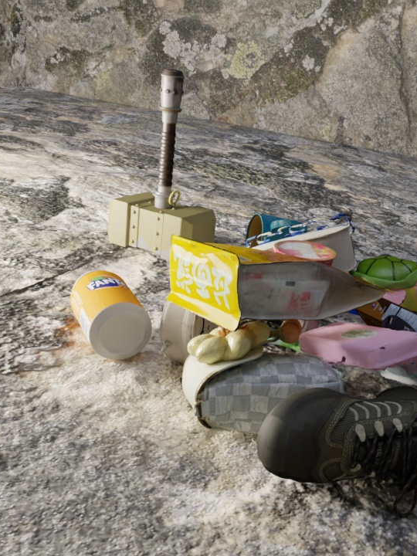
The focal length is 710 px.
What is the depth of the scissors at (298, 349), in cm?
98.4
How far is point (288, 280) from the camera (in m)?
0.78
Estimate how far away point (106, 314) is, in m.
0.89
